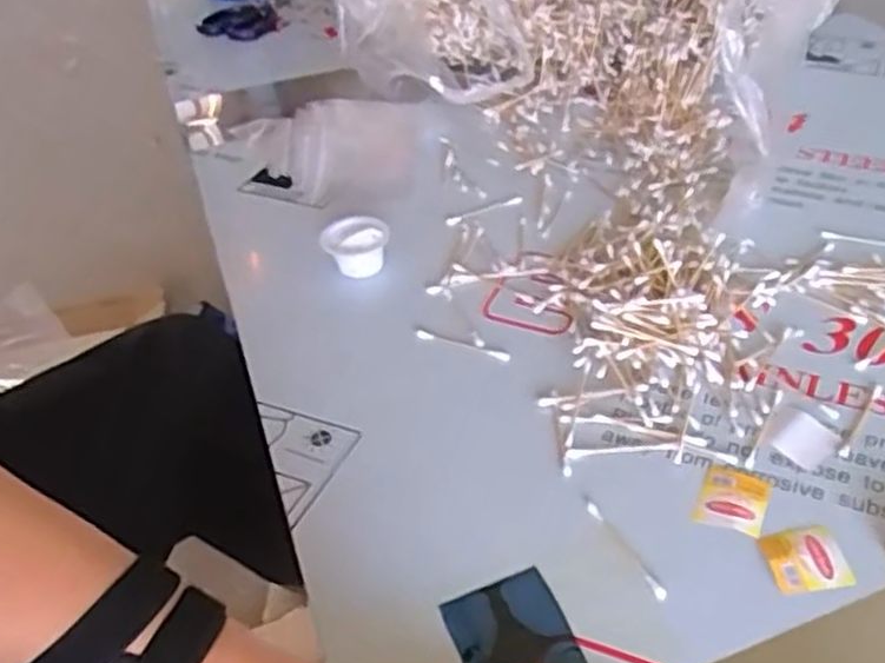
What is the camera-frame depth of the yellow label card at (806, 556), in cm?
47.7
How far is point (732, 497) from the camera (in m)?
0.509
